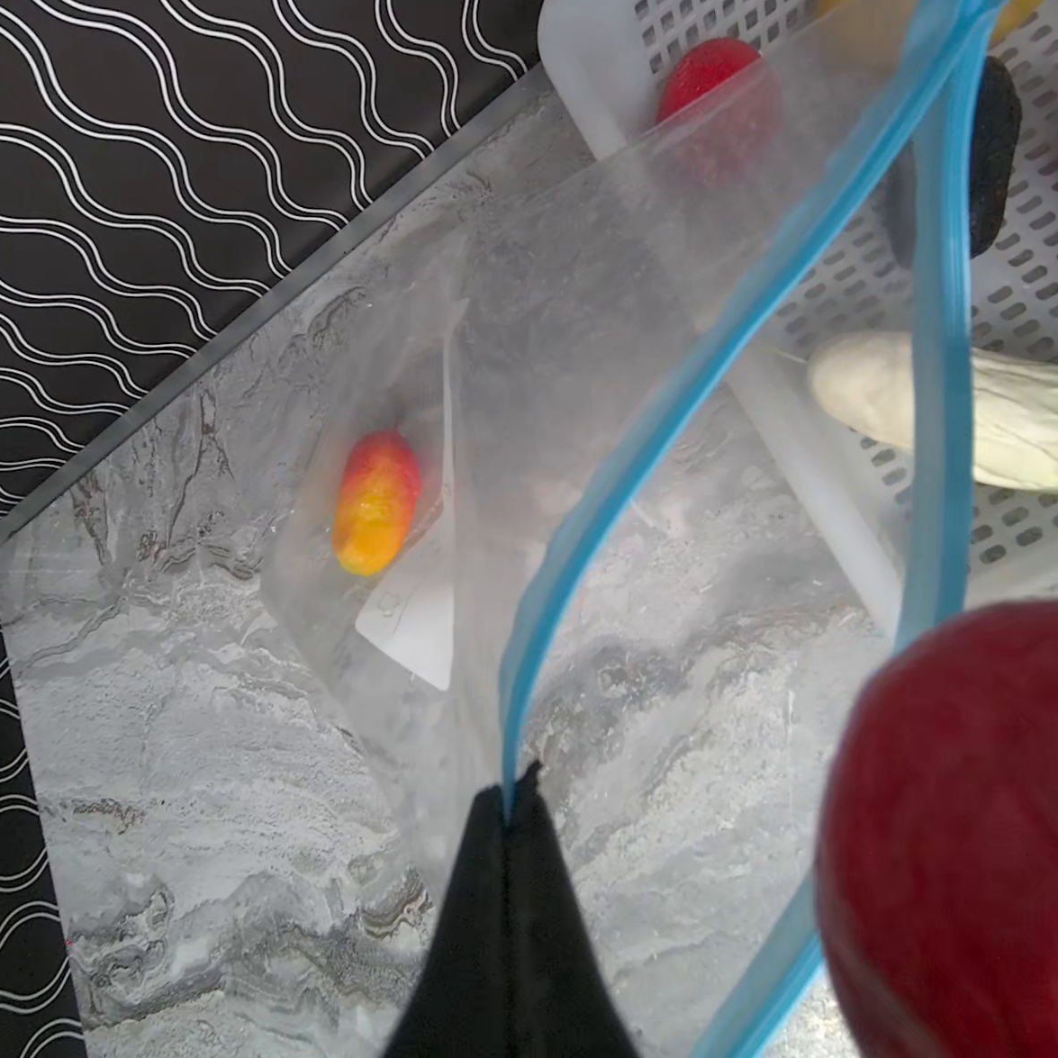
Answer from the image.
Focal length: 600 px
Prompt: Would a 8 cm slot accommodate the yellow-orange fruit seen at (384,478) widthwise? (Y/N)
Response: Y

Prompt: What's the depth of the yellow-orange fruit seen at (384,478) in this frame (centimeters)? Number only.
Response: 34.9

